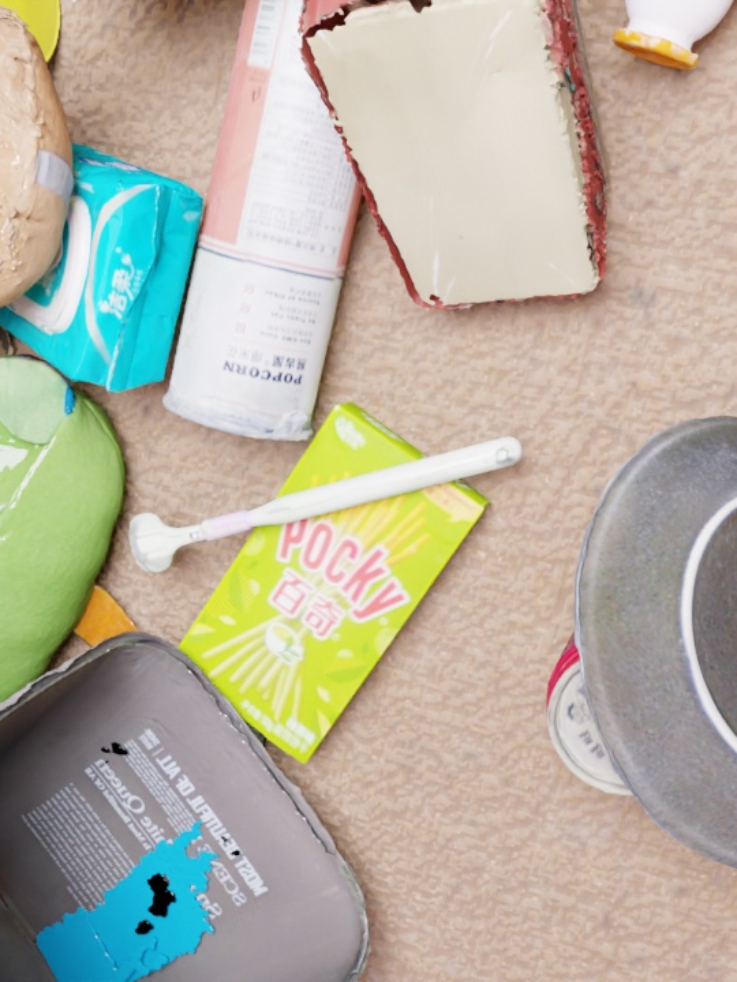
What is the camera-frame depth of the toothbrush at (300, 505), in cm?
57.1
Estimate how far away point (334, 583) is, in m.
0.586
